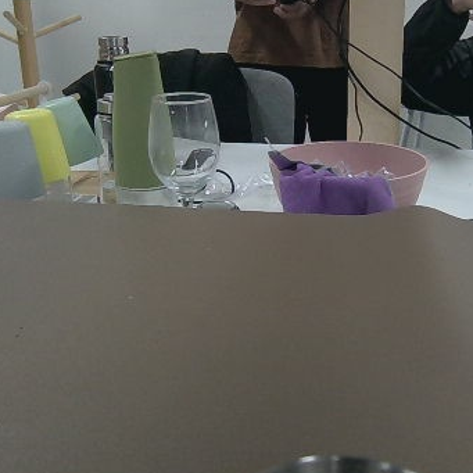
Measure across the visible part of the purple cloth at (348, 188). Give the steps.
Real span ≈ 12.3 cm
Endpoints: (279, 186), (390, 190)
Span in pixels = √((390 - 279)² + (190 - 186)²) = 111 px
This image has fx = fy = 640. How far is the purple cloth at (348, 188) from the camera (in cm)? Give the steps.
Distance = focal length × real span / span in pixels = 640 × 12.3 / 111 = 70.9 cm
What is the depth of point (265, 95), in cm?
140.5
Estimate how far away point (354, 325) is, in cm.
40.1
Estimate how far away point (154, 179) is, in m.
0.733
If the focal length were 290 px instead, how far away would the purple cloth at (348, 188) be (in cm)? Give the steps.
Distance = focal length × real span / span in pixels = 290 × 12.3 / 111 = 32.1 cm
